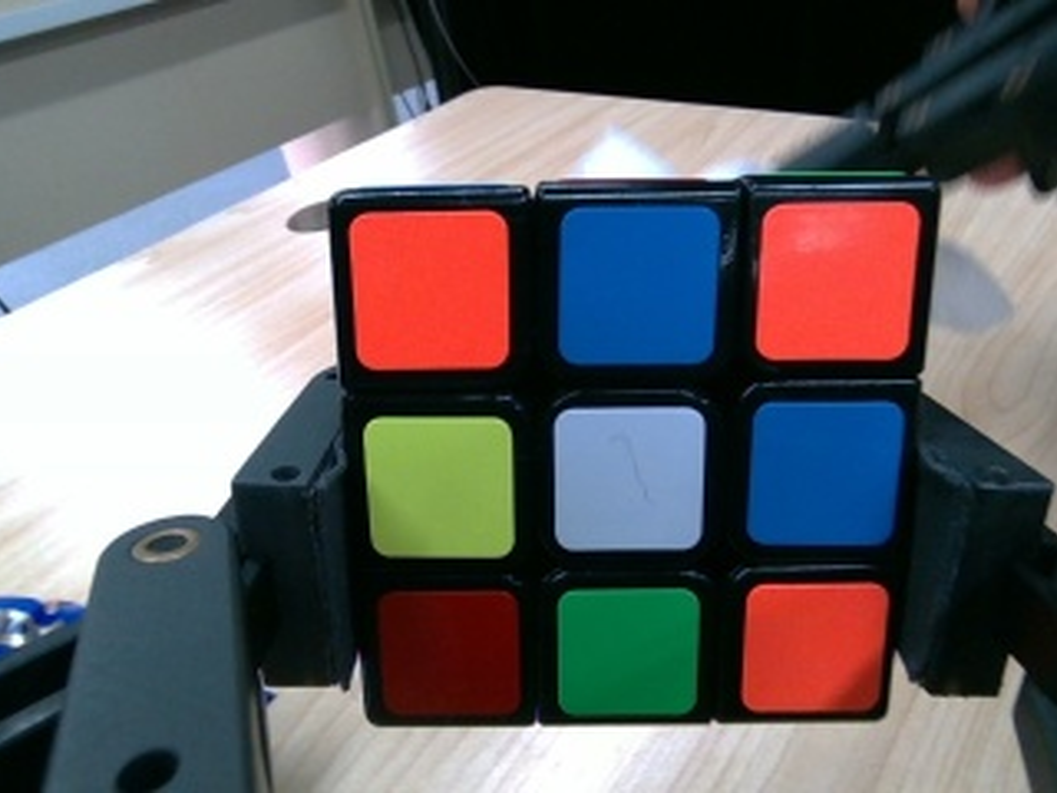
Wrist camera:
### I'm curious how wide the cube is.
Around 6.0 cm.

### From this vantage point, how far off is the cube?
Around 7.6 cm.

